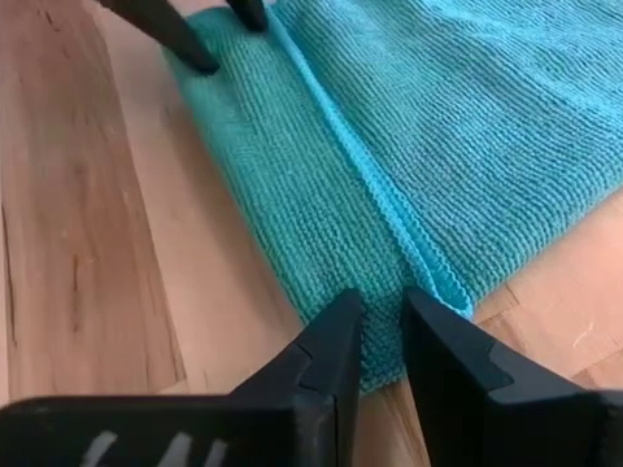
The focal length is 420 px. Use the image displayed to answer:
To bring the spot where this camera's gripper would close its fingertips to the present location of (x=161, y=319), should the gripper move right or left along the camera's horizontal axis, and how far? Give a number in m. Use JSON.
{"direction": "left", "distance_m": 0.059}

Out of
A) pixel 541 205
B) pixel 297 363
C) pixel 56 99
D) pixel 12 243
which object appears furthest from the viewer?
pixel 56 99

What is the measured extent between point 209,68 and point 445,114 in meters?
0.08

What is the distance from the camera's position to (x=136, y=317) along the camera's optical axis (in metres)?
0.12

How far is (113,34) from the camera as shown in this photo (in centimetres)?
17.9

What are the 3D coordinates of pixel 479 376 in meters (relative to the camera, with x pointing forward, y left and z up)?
(0.061, -0.025, -0.021)

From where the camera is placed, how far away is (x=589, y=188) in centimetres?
10.9

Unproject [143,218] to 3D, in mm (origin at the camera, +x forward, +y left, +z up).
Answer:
(132, 51, 5)

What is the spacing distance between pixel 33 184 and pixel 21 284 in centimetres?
3.6

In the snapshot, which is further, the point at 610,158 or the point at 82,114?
the point at 82,114

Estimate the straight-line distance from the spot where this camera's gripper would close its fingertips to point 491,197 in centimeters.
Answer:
4.2

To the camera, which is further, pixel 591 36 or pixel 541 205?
pixel 591 36

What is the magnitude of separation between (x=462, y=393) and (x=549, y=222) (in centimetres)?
6.4

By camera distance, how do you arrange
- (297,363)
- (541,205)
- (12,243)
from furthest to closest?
(12,243) > (541,205) > (297,363)

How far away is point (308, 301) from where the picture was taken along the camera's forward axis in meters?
0.11

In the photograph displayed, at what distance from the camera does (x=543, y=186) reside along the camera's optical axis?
0.11 meters

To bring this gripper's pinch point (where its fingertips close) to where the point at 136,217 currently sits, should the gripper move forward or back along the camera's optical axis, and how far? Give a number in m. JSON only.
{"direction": "forward", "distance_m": 0.025}

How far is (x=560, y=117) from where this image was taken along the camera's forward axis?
121mm

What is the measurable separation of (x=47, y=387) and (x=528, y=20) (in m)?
0.19

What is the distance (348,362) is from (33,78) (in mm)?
171

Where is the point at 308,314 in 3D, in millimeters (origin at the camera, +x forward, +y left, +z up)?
(104, 1, -20)

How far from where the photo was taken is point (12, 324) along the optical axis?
0.397 feet

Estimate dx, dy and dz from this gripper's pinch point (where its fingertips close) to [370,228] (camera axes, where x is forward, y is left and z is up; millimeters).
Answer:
(4, 4, 20)

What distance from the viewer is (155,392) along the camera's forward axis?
0.349ft

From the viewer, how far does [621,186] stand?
4.55 inches

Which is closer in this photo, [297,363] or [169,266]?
[297,363]

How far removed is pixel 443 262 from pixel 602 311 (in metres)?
0.04
